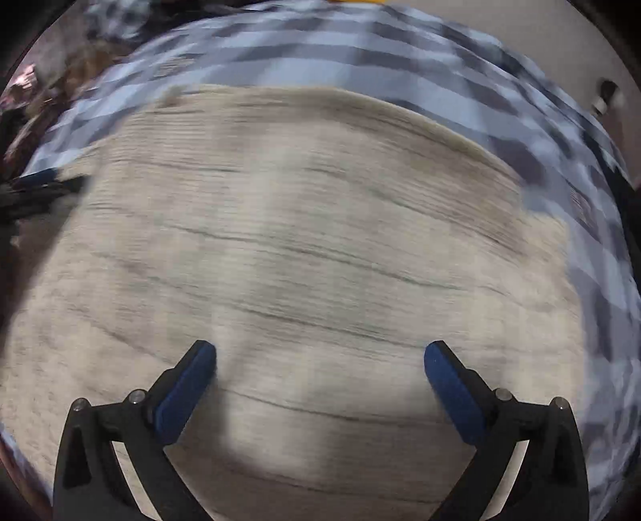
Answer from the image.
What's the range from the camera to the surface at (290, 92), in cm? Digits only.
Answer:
11.3
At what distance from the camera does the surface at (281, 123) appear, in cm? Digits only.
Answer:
11.3
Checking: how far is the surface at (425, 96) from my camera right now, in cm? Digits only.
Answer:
11.9
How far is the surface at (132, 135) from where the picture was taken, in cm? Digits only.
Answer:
11.0
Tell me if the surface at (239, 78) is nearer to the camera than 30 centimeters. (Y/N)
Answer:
Y.
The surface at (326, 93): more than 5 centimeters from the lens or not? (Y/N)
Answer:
Y.
